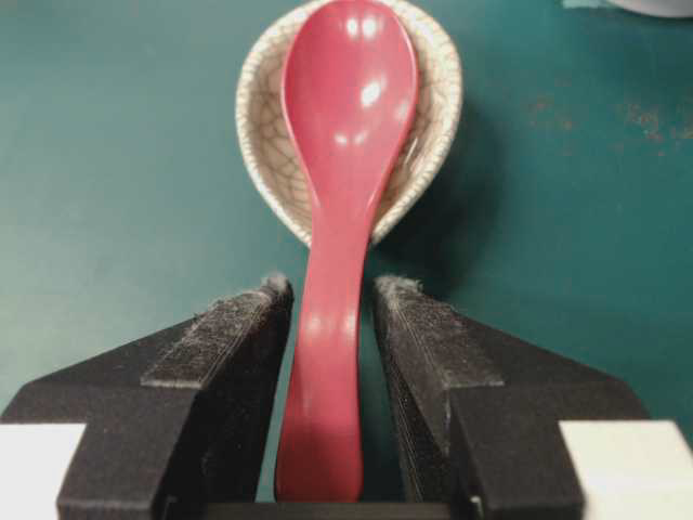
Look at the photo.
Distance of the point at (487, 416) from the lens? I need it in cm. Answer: around 8.9 centimeters
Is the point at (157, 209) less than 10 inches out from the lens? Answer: yes
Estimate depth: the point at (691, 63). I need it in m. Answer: around 0.210 meters
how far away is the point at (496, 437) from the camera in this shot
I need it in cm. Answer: around 8.5 centimeters
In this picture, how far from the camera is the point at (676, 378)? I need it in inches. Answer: around 6.4 inches
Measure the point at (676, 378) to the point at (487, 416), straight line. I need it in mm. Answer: around 96 millimeters
